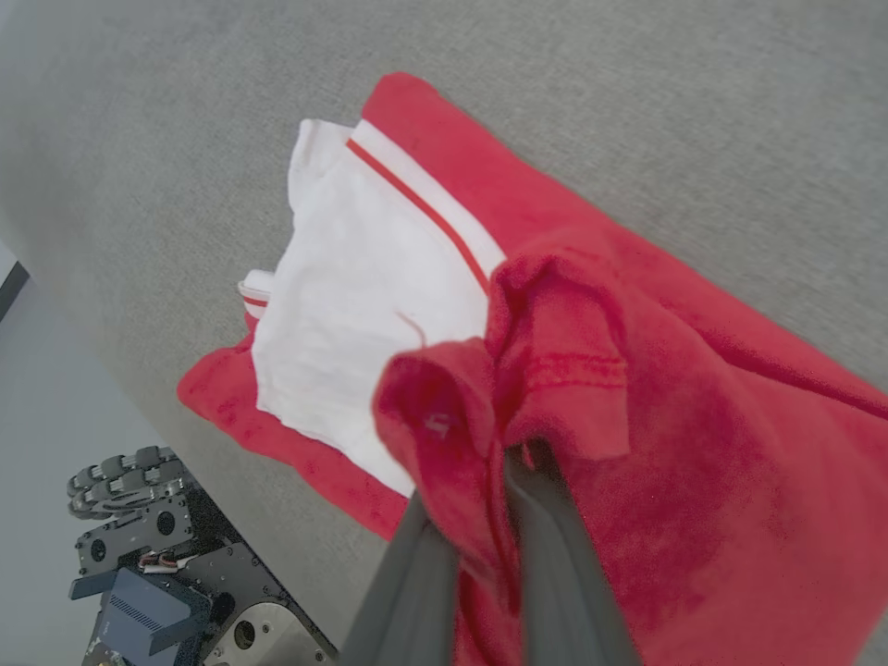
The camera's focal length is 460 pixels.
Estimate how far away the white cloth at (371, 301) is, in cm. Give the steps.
Real size ≈ 12.4 cm
Endpoints: (331, 445), (411, 159)
Size in the image = √((411 - 331)² + (445 - 159)²) = 297 px
Depth = focal length · real size / size in the image = 460 · 12.4 / 297 = 19.2 cm
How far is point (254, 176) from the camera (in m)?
0.24
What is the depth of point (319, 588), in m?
0.21
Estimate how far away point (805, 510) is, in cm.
14.2
